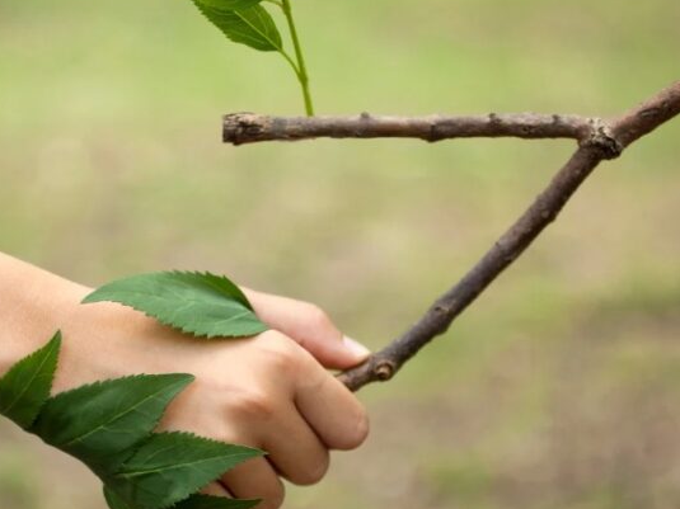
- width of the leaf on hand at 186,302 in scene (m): 0.018
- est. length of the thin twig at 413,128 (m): 0.110
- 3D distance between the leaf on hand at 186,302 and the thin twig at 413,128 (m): 0.090
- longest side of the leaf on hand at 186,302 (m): 0.058
